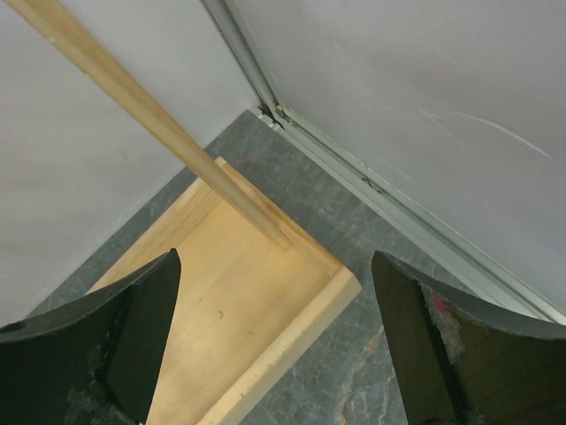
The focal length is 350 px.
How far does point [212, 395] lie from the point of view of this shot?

37.1 cm

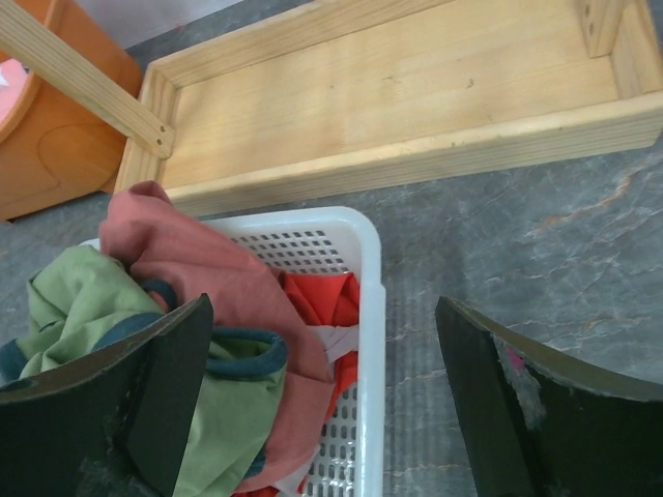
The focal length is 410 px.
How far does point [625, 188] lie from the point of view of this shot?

32.4 cm

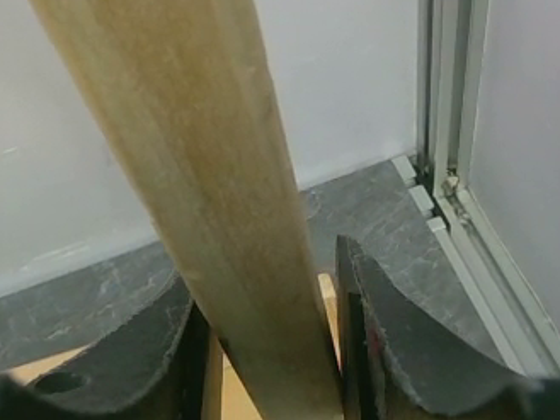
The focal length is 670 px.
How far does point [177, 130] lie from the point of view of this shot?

7.1 cm

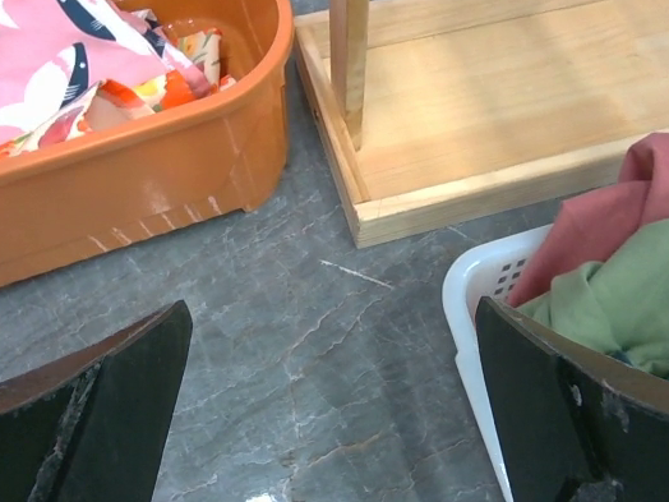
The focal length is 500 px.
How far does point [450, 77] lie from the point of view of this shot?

51.3 cm

